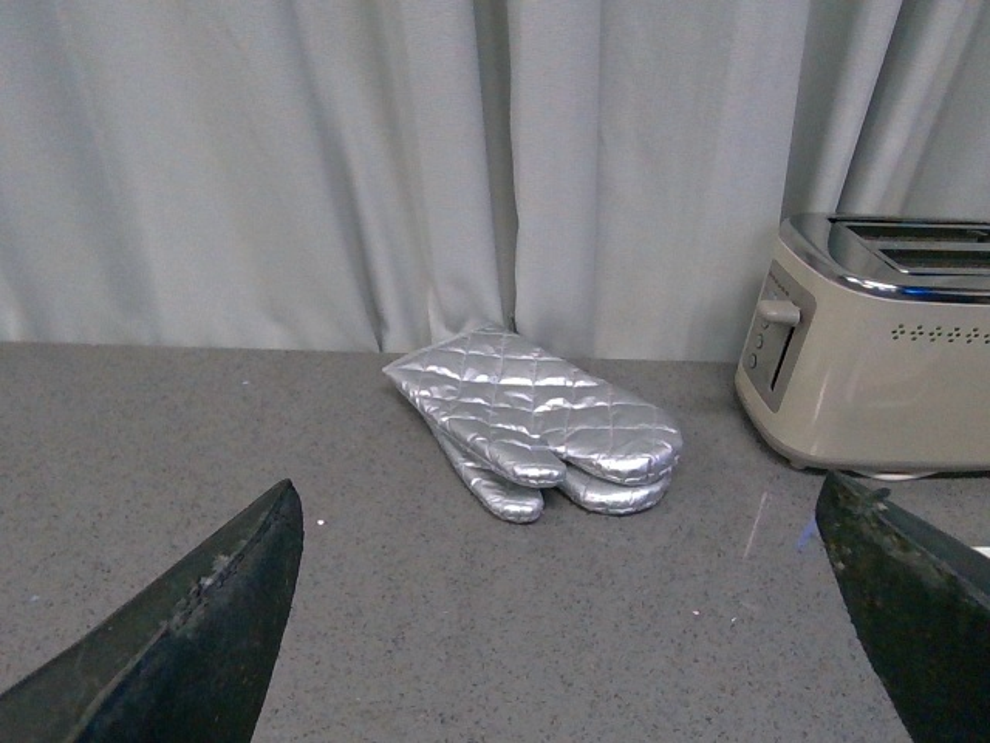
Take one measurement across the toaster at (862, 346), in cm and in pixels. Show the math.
Real size ≈ 22.6 cm
Opposite edges: (862, 217), (862, 471)
Size in pixels = 471 − 217 = 254 px
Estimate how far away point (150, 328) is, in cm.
68.6
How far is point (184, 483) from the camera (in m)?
0.502
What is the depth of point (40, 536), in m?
0.450
